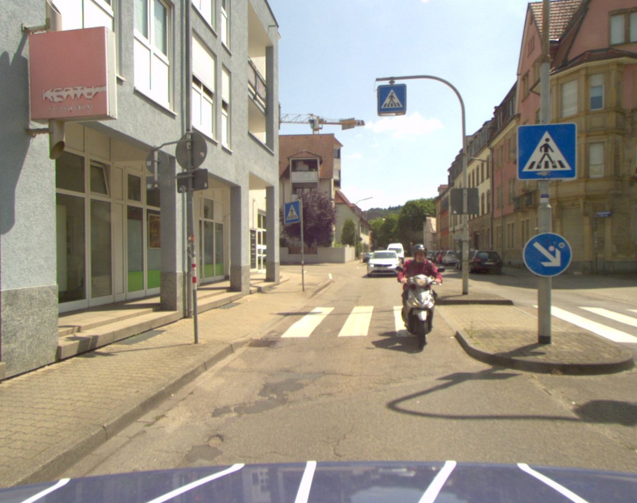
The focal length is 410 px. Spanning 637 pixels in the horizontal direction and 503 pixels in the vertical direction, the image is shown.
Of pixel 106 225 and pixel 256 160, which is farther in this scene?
pixel 256 160

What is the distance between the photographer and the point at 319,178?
47.5 m

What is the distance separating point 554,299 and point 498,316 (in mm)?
3479

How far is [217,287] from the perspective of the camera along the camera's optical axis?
1404 cm

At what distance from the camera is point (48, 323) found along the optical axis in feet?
16.8

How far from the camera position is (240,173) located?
486 inches

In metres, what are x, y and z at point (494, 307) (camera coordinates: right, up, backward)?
(3.77, -1.22, -8.98)

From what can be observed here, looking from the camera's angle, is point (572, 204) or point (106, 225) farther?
point (572, 204)

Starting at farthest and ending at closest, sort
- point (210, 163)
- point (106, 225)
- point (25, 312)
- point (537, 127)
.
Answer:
point (210, 163) > point (106, 225) > point (537, 127) > point (25, 312)

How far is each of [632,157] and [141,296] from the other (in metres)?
23.3

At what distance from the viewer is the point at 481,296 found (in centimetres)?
1058

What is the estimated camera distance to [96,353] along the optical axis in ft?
19.4

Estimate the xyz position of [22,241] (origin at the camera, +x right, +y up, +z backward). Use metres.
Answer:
(-3.51, 0.12, -4.79)

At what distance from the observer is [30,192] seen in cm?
491

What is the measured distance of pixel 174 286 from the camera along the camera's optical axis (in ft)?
27.3

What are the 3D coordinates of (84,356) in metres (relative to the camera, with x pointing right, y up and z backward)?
(-3.30, -1.47, -5.67)

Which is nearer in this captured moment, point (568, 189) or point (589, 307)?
point (589, 307)

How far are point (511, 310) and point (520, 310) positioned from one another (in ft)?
0.61

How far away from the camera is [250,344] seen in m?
7.42

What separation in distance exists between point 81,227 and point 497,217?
1312 inches

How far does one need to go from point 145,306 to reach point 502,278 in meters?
13.5

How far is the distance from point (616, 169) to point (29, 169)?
24.3m

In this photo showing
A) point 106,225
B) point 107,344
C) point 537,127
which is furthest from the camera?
point 106,225
